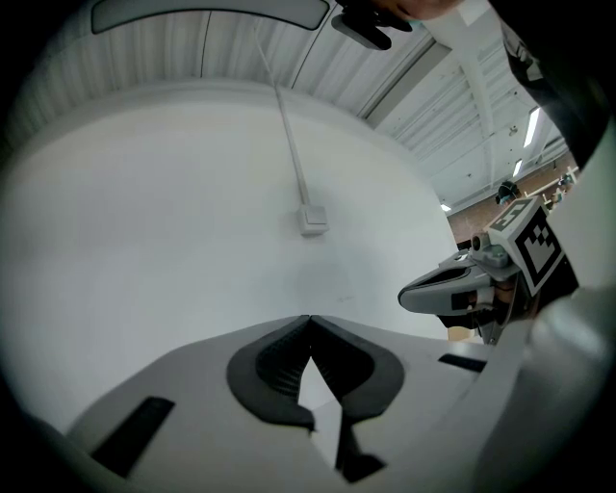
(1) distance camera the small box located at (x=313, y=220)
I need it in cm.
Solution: 42.2 cm
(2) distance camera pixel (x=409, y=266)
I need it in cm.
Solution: 66.1 cm
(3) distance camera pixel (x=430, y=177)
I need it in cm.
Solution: 189.9 cm
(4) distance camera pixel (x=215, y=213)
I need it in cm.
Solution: 34.2 cm
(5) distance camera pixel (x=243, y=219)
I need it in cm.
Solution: 37.3 cm
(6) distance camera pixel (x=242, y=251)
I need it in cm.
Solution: 34.8 cm
